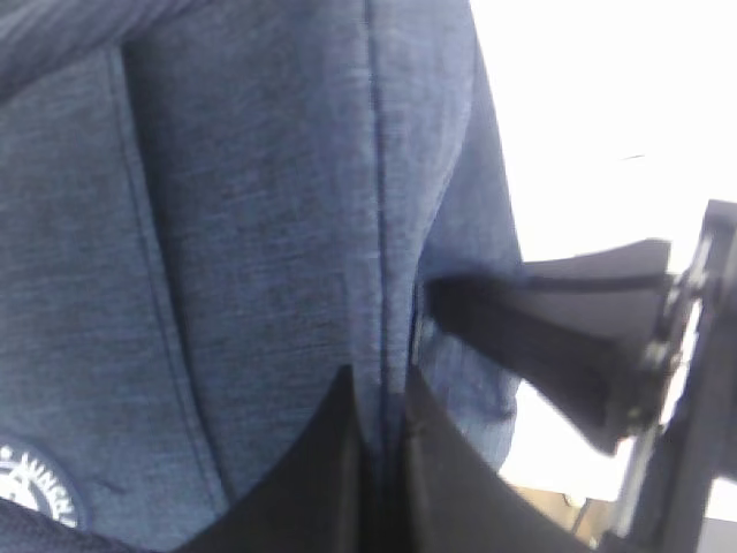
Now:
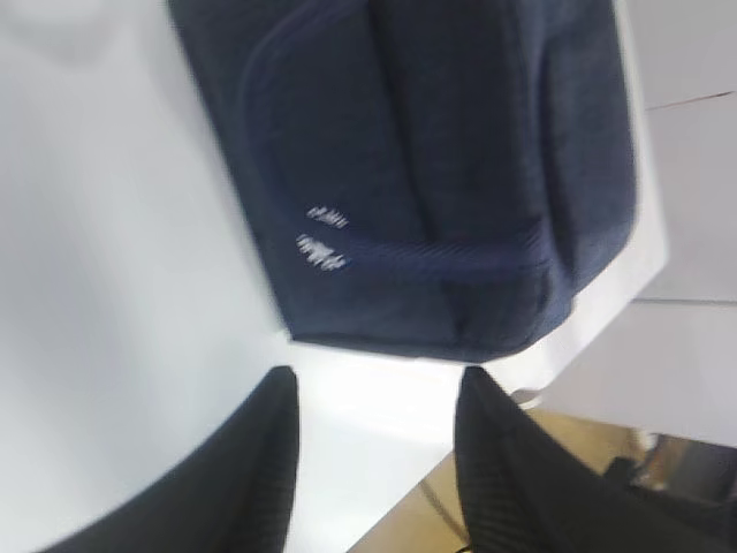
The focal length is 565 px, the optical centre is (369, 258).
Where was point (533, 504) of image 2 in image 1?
on the gripper
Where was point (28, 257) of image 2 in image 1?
out of view
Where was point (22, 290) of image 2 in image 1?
out of view
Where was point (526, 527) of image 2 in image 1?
on the gripper
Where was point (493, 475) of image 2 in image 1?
on the gripper
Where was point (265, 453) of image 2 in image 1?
on the gripper
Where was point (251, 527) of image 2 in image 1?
on the gripper
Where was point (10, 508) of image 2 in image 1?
out of view
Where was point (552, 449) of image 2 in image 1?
on the gripper
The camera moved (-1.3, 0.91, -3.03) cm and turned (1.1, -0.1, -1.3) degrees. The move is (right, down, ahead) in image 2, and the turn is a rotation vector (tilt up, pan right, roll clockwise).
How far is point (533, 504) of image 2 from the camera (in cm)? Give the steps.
In image 1: it moves with the camera, so can't triangulate
Estimated depth ≈ 7.2 cm
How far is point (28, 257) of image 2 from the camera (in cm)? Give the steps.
In image 1: out of view, so can't triangulate
Estimated depth ≈ 26.7 cm
